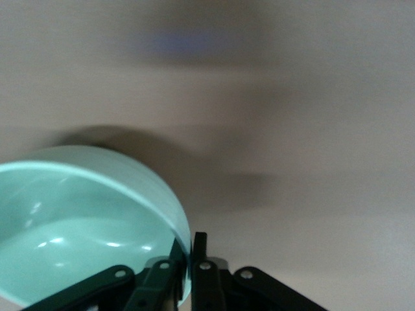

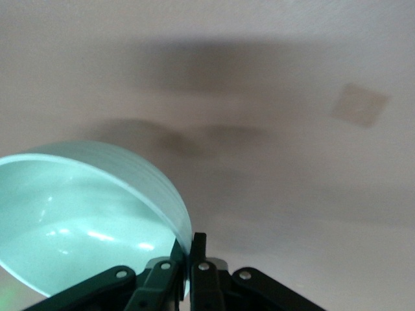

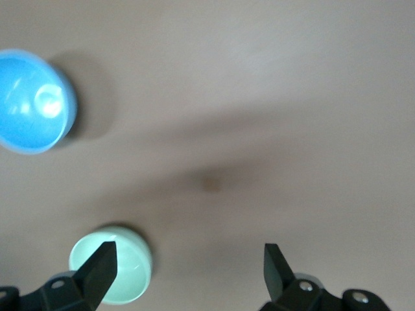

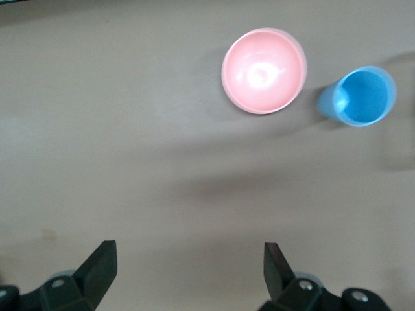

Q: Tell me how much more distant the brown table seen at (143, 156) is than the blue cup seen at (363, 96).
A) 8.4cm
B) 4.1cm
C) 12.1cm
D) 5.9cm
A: A)
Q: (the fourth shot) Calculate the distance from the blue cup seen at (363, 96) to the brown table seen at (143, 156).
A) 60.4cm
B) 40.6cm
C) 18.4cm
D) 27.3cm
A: B)
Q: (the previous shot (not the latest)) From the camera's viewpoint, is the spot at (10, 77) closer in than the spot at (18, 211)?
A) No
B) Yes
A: B)
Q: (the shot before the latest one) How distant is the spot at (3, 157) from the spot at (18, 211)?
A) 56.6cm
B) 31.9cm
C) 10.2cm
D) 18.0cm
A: C)
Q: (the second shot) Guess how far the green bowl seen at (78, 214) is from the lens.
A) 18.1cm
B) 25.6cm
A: A)
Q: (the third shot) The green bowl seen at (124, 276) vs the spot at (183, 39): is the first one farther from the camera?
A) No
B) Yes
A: B)
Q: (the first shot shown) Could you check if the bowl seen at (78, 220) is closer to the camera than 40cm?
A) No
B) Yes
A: B)
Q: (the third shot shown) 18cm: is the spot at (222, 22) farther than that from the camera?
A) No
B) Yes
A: B)
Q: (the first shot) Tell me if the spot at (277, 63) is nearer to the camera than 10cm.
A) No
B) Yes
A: A)
